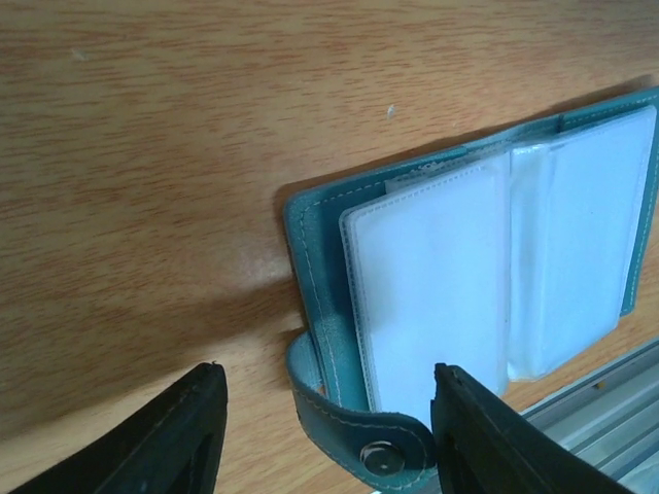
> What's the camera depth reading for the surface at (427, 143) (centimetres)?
11.8 centimeters.
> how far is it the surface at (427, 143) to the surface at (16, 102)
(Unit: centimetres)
9.7 centimeters.
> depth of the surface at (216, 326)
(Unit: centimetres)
10.6 centimeters.
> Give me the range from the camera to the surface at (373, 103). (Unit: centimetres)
10.6 centimeters.
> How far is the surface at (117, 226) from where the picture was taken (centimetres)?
8.8 centimeters.
